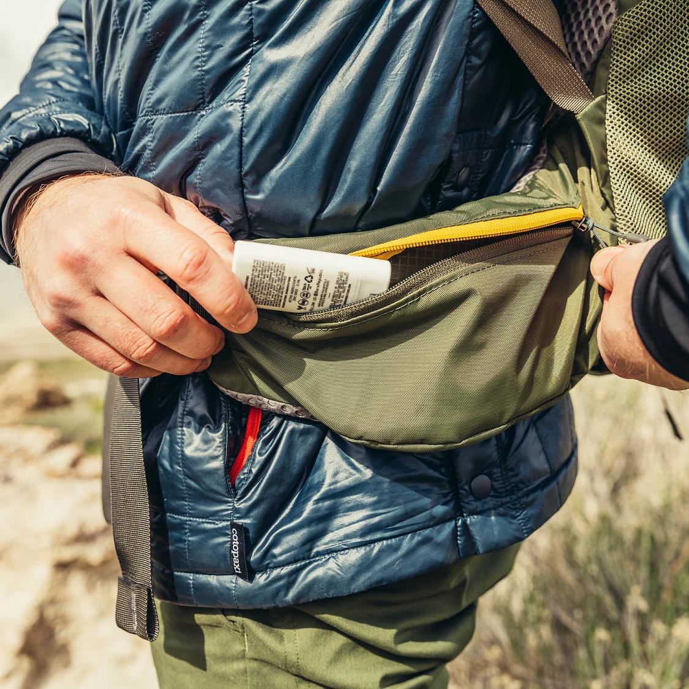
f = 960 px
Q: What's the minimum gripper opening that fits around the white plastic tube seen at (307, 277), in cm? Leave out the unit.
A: 4.0
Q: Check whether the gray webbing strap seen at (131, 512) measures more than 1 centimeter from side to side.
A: Yep
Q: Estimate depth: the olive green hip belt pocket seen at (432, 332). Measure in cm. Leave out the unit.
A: 61.6
